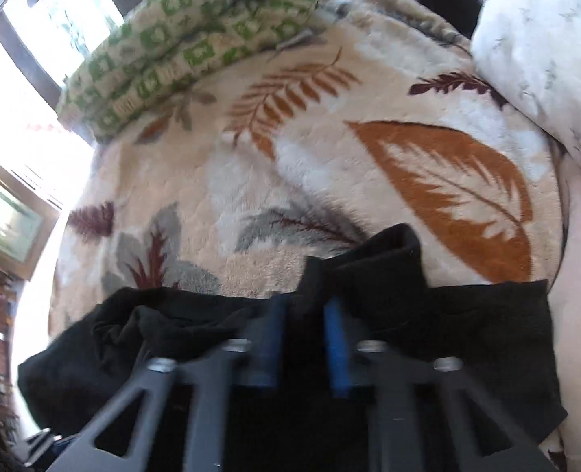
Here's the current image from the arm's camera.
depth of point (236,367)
7.0cm.

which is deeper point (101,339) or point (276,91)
Point (276,91).

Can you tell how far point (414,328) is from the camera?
10.7cm.

